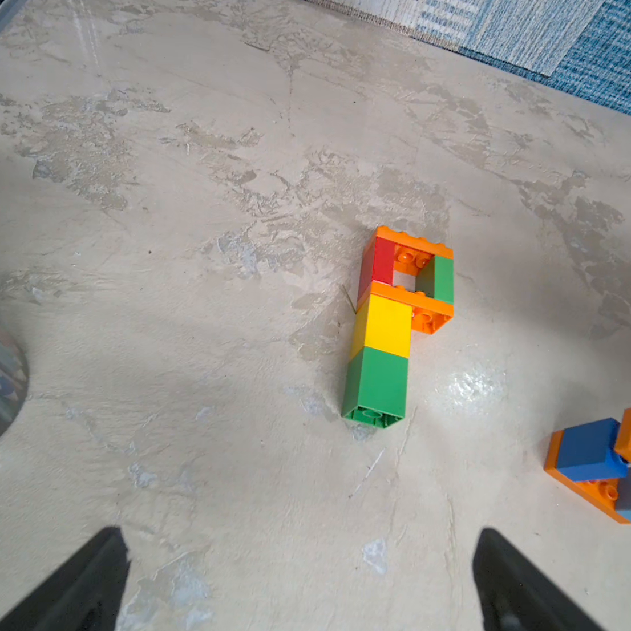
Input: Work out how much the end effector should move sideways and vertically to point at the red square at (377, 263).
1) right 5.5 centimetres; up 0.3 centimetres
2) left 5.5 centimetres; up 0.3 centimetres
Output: 1) right 5.5 centimetres; up 0.3 centimetres
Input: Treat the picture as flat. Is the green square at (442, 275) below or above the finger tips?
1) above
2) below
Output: 1) above
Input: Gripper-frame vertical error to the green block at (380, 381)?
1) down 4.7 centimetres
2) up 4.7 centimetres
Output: 1) down 4.7 centimetres
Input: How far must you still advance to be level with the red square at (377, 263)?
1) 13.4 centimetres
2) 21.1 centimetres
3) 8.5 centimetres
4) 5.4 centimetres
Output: 2) 21.1 centimetres
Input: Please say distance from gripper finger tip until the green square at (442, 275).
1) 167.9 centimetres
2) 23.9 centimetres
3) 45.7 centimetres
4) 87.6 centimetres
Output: 2) 23.9 centimetres
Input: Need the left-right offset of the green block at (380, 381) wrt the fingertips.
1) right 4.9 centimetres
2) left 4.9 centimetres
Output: 1) right 4.9 centimetres
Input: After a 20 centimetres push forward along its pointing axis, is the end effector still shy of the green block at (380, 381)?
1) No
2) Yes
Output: 1) No
